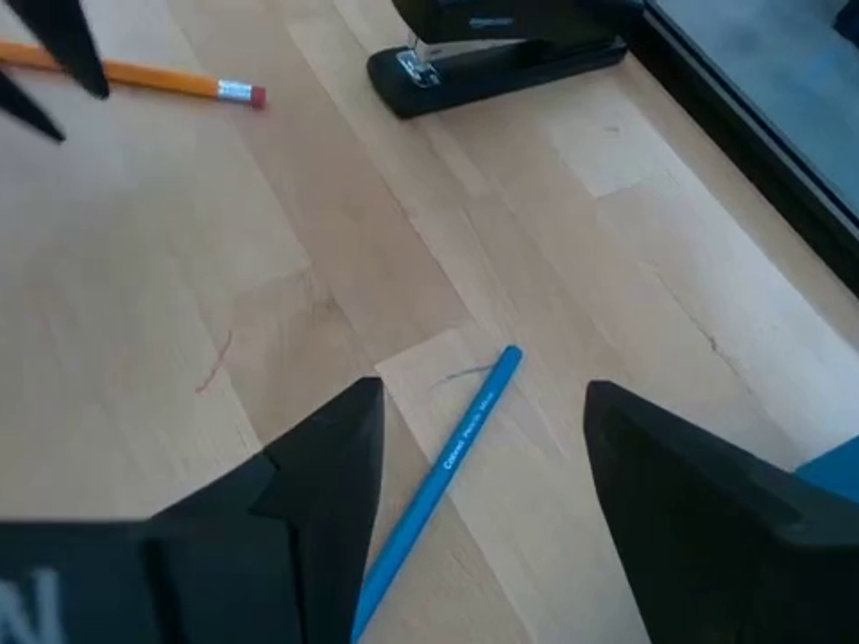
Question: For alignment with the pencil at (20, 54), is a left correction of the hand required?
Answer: yes

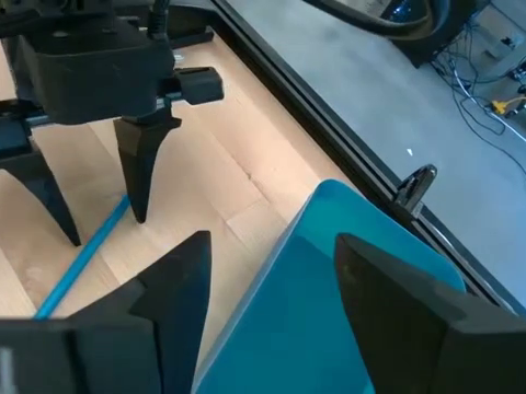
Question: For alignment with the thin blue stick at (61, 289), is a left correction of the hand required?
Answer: yes

